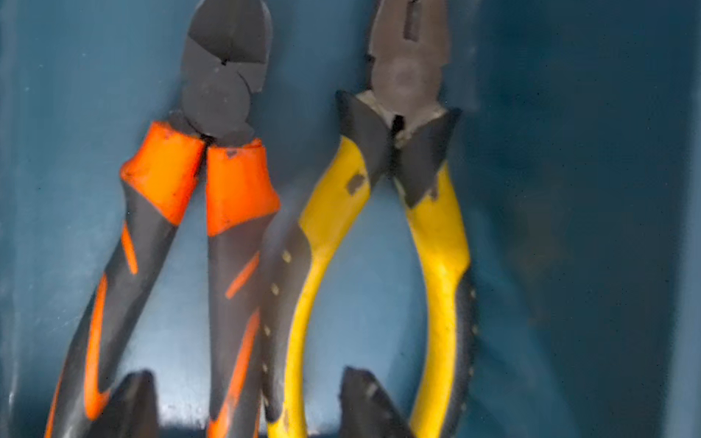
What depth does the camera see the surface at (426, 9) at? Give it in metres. It's roughly 0.132 m from the lens.
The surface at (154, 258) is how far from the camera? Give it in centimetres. Around 12.3 cm.
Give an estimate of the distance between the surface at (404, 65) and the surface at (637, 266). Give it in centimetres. approx 6.3 cm
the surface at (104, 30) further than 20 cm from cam No
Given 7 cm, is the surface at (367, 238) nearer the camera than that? No
